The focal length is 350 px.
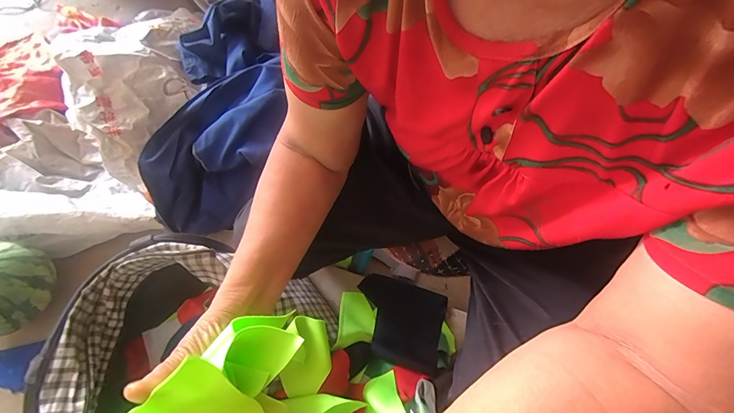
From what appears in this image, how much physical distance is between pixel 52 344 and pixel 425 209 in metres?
0.549

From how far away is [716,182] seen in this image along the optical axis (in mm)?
148

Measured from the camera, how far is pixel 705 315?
0.161 metres

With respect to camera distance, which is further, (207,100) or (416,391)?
(207,100)

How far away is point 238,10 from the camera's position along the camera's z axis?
2.391 feet

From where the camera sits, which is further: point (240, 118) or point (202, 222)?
point (202, 222)

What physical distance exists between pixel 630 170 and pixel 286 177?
0.294 meters

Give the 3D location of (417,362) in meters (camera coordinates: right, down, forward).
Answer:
(0.086, 0.265, 0.591)

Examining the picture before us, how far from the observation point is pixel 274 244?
0.357 m

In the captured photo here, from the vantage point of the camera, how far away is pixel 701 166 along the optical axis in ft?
0.515

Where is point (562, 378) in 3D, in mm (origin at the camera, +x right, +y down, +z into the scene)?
(108, 94, 191)

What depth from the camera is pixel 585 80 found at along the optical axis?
17.6cm

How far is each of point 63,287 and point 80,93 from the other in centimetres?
42.6

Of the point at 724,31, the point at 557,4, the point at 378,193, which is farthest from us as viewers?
the point at 378,193

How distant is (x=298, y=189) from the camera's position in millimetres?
378

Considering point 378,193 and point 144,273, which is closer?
point 378,193

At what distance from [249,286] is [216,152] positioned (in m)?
0.394

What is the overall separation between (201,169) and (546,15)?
0.653m

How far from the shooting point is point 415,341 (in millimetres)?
627

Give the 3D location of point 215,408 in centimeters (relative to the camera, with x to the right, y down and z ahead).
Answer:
(-11.0, 14.7, 25.3)

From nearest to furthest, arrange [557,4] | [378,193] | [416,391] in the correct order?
[557,4], [378,193], [416,391]

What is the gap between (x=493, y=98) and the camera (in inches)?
8.63

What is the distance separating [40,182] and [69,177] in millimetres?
55
